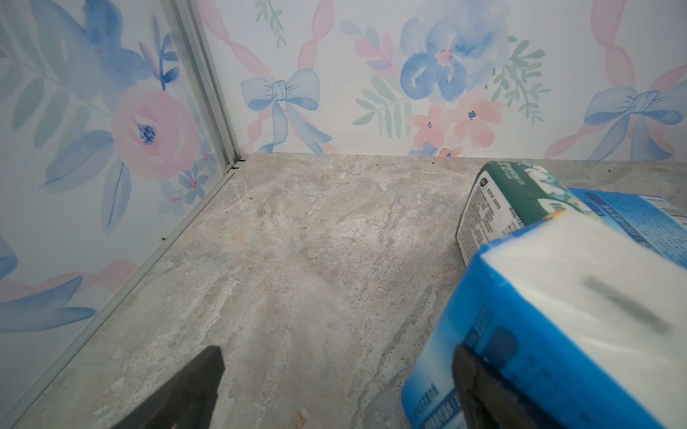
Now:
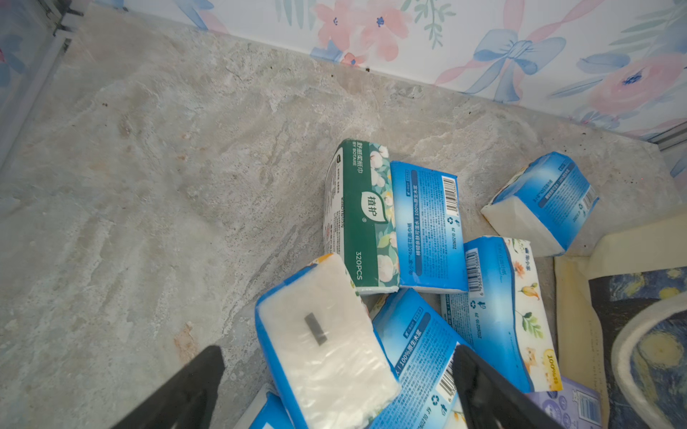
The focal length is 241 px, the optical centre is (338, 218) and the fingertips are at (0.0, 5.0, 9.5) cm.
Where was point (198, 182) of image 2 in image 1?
[318, 246]
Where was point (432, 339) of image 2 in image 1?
out of view
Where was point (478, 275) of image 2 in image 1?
out of view
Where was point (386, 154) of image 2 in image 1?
[545, 170]
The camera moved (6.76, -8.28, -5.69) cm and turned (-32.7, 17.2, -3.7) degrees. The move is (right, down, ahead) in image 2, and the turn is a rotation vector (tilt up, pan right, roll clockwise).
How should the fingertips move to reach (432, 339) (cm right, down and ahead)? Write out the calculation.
Match in image 1: out of view, so can't triangulate
Estimated depth ≈ 22.4 cm
Right of the camera ≈ 8.7 cm
Down from the camera ≈ 10.5 cm
Offset = (right, down, depth) - fingertips = (8.7, 10.5, 22.4) - (0.0, 5.0, 9.5) = (8.7, 5.5, 12.9) cm
Between the fingers? no
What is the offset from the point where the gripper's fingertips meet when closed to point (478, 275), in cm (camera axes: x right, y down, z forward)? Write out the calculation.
Match in image 1: out of view, so can't triangulate
Estimated depth ≈ 24.5 cm
Right of the camera ≈ 14.3 cm
Down from the camera ≈ 5.4 cm
Offset = (right, down, depth) - fingertips = (14.3, 5.4, 24.5) - (0.0, 5.0, 9.5) = (14.3, 0.4, 15.0) cm
Between the fingers? no
